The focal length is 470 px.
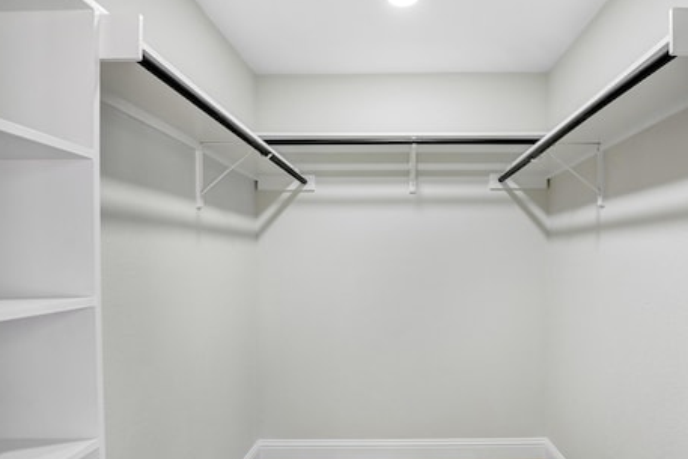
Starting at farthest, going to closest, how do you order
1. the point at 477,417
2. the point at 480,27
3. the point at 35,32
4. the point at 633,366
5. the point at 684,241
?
the point at 477,417 → the point at 480,27 → the point at 633,366 → the point at 684,241 → the point at 35,32

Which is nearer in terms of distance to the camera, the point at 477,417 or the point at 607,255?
the point at 607,255

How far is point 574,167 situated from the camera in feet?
7.75

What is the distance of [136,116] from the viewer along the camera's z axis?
5.33ft

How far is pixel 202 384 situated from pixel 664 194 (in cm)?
199

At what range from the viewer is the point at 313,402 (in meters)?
2.80

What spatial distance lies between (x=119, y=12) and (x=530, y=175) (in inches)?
84.2

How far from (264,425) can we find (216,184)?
1.52 meters

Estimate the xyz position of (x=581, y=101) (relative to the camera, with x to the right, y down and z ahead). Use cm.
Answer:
(117, -62, 222)

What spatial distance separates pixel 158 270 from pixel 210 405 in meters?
0.77

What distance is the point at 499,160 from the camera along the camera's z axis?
2.73m

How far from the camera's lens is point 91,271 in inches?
41.0

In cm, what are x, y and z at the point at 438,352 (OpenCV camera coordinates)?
(58, 75, 275)

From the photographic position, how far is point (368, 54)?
2.59 meters

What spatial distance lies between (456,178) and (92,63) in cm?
209

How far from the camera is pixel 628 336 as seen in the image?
1749mm

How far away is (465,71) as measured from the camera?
2.77 metres

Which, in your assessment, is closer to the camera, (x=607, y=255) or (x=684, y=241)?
(x=684, y=241)

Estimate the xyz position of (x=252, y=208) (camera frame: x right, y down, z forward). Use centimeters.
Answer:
(-53, -12, 283)

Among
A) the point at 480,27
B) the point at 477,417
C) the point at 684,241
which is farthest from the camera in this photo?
the point at 477,417

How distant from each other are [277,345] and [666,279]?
2090 millimetres

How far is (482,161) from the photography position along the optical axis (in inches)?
108

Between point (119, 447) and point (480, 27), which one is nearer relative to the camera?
point (119, 447)
